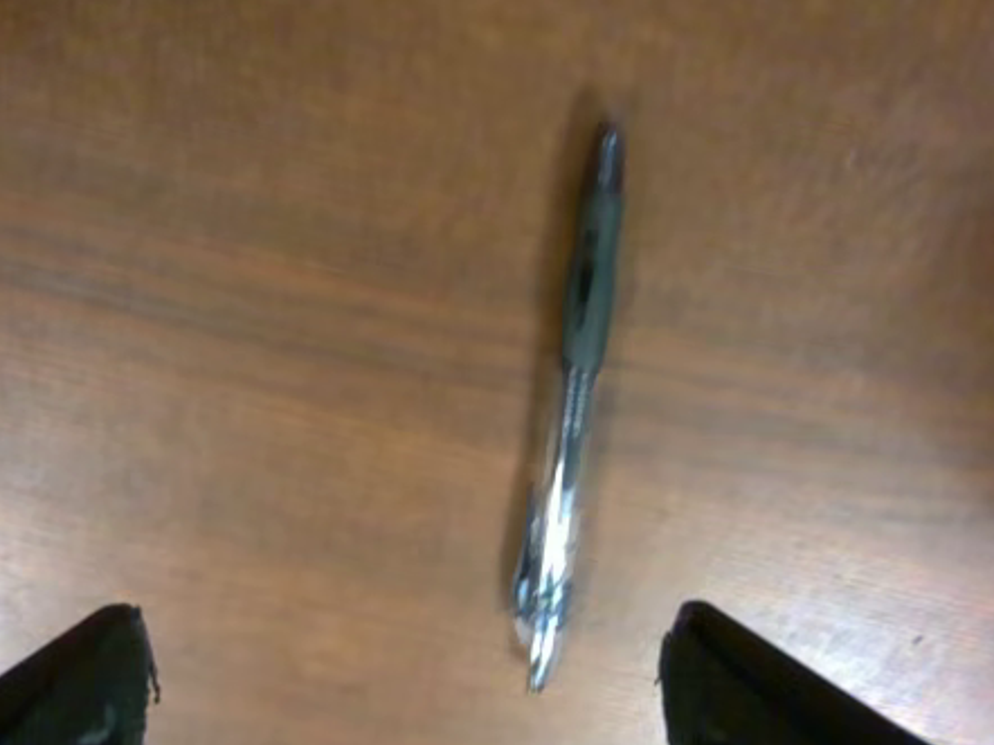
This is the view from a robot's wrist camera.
1. Quick sanity check: is the pen closer than 20 cm to the end effector tips?
yes
